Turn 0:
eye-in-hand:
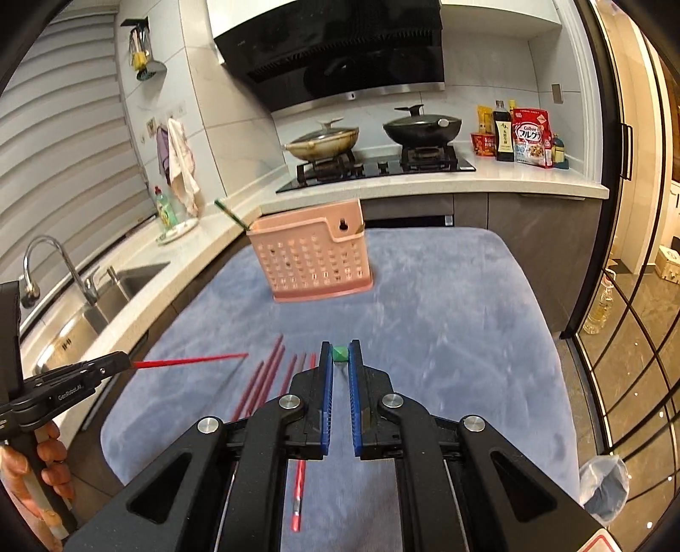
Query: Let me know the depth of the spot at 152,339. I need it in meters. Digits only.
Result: 0.480
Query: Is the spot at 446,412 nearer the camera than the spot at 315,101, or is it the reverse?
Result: spot at 446,412
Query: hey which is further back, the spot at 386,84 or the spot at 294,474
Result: spot at 386,84
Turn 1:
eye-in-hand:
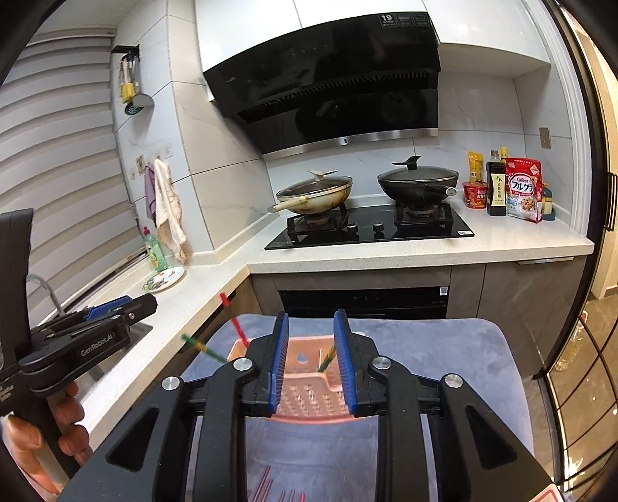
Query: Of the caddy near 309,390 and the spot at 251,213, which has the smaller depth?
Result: caddy near 309,390
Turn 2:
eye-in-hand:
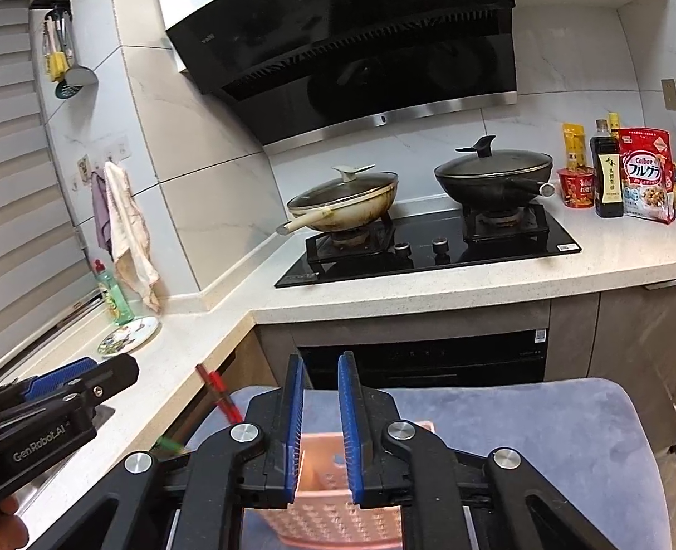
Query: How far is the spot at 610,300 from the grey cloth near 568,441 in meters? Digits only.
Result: 0.387
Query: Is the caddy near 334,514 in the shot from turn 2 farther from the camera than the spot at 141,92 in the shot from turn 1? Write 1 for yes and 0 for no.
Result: 0
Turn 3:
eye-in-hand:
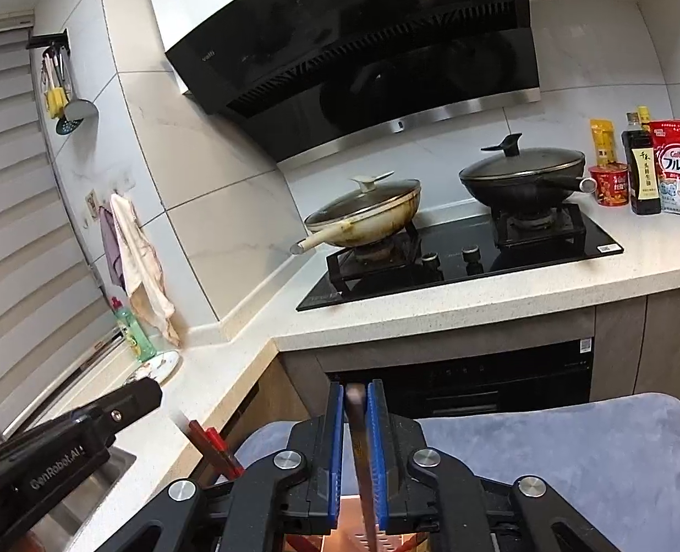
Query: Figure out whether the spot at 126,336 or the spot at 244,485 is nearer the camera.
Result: spot at 244,485
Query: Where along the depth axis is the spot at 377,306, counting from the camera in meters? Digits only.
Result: 0.699
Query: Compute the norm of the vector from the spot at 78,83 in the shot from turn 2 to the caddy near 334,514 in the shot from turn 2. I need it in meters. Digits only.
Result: 1.038
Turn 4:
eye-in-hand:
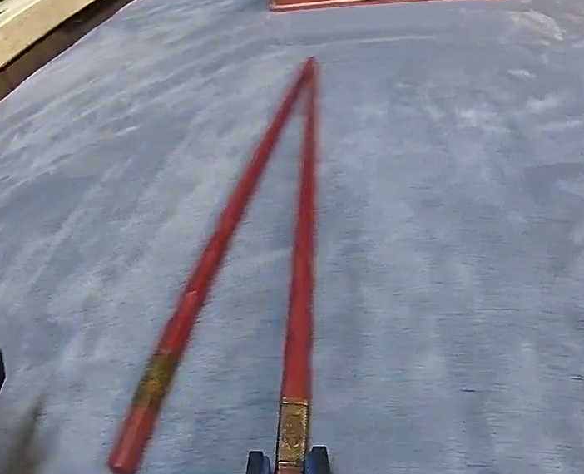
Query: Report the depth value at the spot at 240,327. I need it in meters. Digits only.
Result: 0.157
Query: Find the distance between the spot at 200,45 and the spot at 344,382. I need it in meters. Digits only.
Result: 0.292
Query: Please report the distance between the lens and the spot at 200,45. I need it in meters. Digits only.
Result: 0.351
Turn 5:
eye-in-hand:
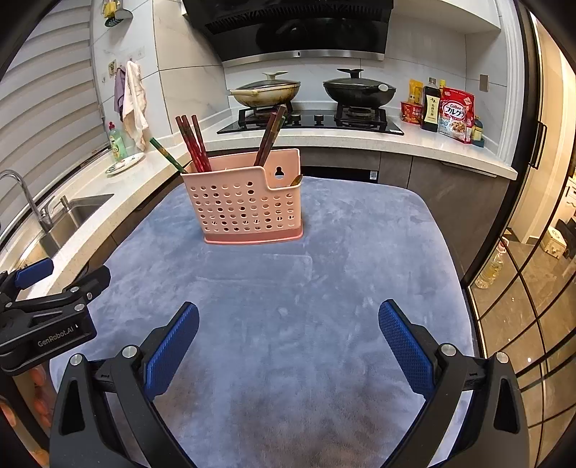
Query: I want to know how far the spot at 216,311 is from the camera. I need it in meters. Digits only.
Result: 0.292
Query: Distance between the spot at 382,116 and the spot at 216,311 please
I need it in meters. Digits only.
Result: 0.932
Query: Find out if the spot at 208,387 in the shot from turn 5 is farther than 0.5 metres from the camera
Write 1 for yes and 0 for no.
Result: 0
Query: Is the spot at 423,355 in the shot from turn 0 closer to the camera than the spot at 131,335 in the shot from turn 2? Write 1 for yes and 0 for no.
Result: 1
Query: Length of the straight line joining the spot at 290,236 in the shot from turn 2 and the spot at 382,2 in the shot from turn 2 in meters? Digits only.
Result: 0.909
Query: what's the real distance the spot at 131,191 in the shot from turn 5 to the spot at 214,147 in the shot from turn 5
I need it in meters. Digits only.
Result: 0.381
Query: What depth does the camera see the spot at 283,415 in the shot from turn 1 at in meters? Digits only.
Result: 0.324
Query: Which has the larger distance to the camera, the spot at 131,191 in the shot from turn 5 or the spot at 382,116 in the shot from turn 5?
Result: spot at 382,116 in the shot from turn 5
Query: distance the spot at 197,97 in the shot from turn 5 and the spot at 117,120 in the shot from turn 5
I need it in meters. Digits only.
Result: 0.420
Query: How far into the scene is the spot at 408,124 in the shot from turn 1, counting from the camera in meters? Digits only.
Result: 0.872
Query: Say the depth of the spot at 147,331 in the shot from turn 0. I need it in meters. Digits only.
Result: 0.468
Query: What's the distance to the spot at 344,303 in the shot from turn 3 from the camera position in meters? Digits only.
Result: 0.771
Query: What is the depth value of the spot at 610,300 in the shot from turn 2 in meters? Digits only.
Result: 0.551
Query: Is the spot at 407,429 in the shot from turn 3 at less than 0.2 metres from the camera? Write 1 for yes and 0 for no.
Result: 1
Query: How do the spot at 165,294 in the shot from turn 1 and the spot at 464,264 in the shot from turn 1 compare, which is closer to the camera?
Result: spot at 464,264 in the shot from turn 1
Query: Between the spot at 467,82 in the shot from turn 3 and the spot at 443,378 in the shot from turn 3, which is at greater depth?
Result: spot at 467,82 in the shot from turn 3
